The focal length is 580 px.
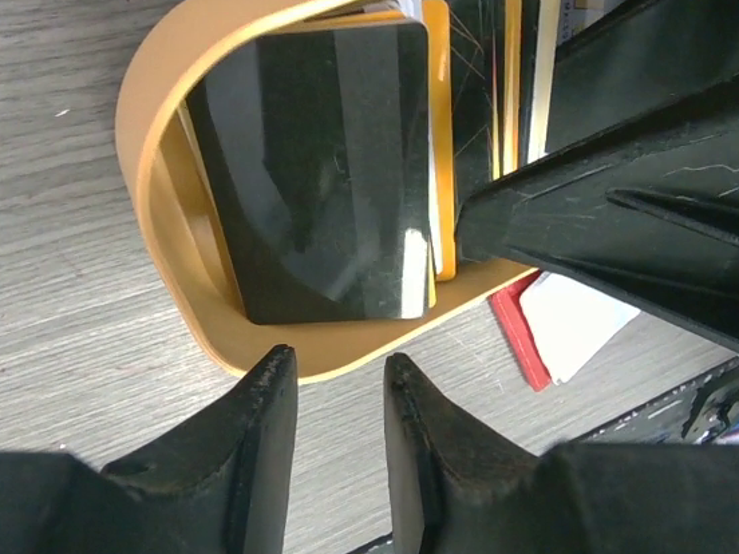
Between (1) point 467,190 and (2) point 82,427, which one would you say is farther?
(2) point 82,427

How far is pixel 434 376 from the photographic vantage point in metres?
0.280

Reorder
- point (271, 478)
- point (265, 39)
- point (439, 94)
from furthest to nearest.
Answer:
point (439, 94) → point (265, 39) → point (271, 478)

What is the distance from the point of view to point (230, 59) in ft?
0.396

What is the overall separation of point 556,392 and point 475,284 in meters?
0.202

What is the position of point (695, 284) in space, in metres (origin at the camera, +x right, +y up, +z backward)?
(0.074, -0.002, -0.133)

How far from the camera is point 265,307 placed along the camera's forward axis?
0.556ft

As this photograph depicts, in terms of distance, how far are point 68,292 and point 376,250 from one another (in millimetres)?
89

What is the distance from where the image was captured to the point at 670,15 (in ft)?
0.482

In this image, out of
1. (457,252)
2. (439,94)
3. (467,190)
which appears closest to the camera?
(439,94)

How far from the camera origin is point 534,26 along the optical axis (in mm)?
148

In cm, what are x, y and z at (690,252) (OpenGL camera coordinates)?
(6.9, 0.5, -12.7)

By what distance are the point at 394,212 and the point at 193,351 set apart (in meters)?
0.090

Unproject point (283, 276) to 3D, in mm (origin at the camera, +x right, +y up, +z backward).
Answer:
(-25, 0, -164)

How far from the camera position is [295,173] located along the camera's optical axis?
14.3 cm

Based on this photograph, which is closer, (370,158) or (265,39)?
(265,39)

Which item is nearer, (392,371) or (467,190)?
(392,371)

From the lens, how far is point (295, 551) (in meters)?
0.316

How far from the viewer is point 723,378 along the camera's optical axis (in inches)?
19.15

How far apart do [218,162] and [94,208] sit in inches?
1.60

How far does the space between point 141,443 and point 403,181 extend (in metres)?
0.141

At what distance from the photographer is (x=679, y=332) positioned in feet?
1.296

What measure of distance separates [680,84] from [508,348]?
0.540ft
